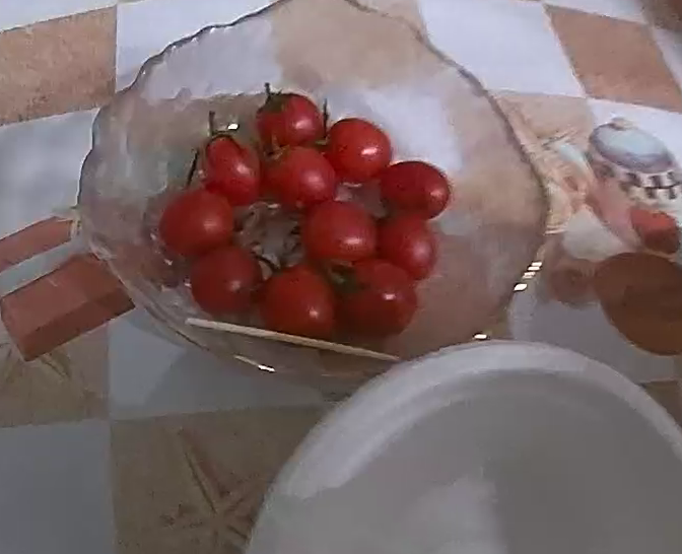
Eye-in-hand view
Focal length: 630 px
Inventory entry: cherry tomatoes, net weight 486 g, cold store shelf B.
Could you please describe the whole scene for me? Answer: A clear glass dish with a wavy rim holds a cluster of small red tomatoes, some with green stems still attached, along with a thin wooden stick. In front of it is part of a round white object with a smooth rim. Both are on a patterned covering with light and brown checks and printed pictures.
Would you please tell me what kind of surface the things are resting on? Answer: They are on a checked tablecloth with printed pictures.
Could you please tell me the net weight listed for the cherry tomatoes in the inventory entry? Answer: 486 g
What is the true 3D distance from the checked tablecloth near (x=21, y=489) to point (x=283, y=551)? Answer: ~0.095 m
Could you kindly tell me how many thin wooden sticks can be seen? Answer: There is one thin wooden stick.
